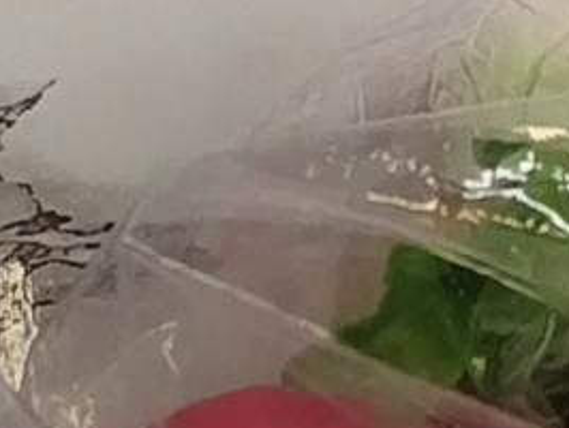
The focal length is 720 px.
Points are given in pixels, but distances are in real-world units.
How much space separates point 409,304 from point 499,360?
17mm

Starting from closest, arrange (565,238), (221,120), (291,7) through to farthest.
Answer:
(565,238), (221,120), (291,7)

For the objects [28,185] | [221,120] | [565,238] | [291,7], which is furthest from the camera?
[291,7]

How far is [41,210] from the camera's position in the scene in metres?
0.148

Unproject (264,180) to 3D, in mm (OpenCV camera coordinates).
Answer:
(-4, -7, 158)

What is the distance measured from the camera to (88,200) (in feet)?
0.501

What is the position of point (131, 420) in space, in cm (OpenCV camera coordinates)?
(-2.9, 3.8, 13.0)

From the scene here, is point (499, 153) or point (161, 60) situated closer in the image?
point (499, 153)

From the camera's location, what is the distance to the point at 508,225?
0.115 metres

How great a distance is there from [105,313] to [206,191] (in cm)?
3.6

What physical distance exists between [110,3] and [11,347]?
0.091m

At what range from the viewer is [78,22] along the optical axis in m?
0.171

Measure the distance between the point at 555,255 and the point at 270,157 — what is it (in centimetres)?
7.5

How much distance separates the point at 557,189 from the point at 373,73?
88mm

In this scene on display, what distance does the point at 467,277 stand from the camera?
0.112 metres

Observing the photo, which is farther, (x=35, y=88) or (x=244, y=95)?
(x=244, y=95)

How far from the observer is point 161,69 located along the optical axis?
0.573 ft

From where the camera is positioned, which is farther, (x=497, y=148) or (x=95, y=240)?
(x=95, y=240)

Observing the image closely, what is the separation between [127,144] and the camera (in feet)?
0.532

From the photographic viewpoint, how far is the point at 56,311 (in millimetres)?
140

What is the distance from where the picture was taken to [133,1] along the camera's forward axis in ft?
0.592

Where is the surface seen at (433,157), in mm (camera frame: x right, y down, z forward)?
(26, -10, 126)

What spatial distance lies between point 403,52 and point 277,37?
0.037m
